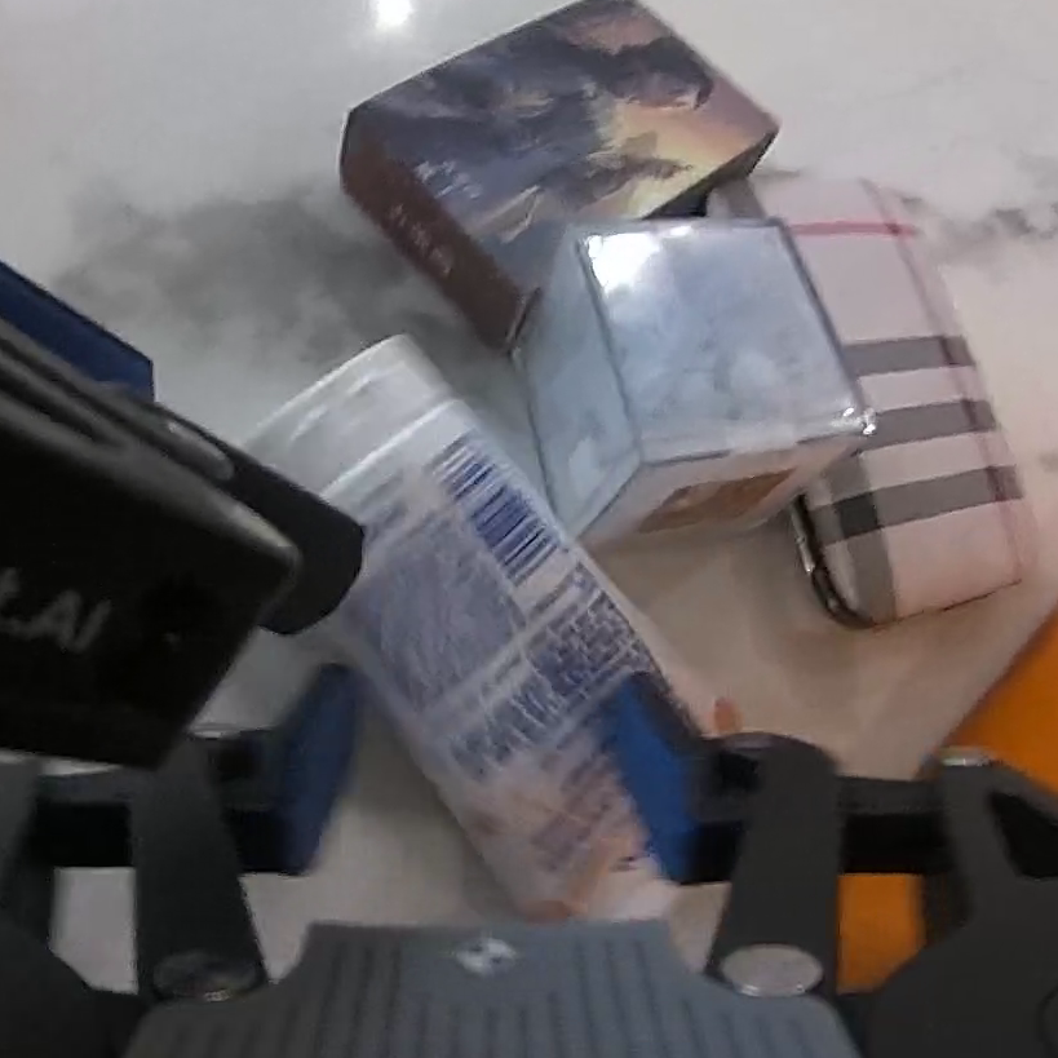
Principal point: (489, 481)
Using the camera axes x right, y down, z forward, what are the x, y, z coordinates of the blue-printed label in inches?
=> -0.1, 0.7, 5.8
